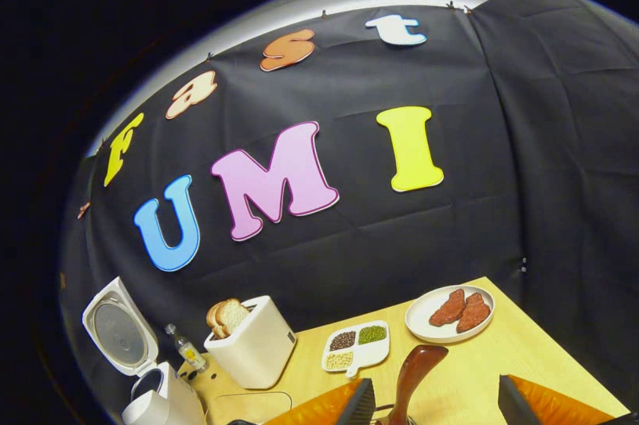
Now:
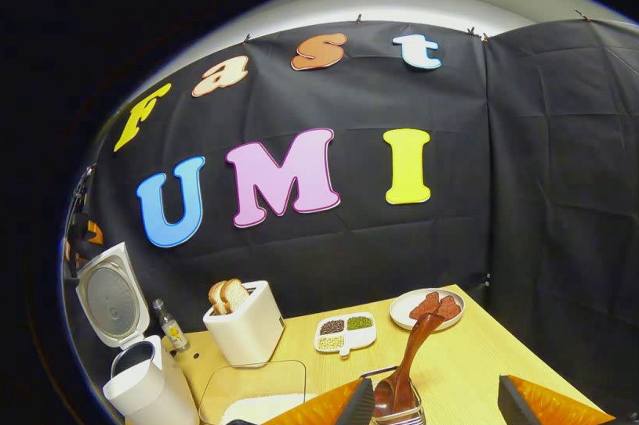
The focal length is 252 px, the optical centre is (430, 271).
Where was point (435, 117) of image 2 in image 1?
[433, 91]
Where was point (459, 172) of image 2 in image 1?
[472, 147]
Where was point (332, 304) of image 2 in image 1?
[348, 311]
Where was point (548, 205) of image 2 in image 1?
[582, 174]
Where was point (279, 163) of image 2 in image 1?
[266, 167]
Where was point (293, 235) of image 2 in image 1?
[297, 241]
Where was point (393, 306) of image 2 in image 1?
[410, 311]
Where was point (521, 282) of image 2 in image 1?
[563, 267]
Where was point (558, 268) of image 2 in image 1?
[604, 248]
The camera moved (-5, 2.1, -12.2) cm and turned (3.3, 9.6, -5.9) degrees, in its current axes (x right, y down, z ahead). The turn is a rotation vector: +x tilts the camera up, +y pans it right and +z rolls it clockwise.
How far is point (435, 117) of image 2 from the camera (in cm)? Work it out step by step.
Match in image 1: (433, 91)
Lens distortion: too large to triangulate
Depth by eye ≈ 75.5 cm
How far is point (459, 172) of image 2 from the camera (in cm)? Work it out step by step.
Match in image 1: (472, 147)
Lens distortion: too large to triangulate
Depth by eye ≈ 86.7 cm
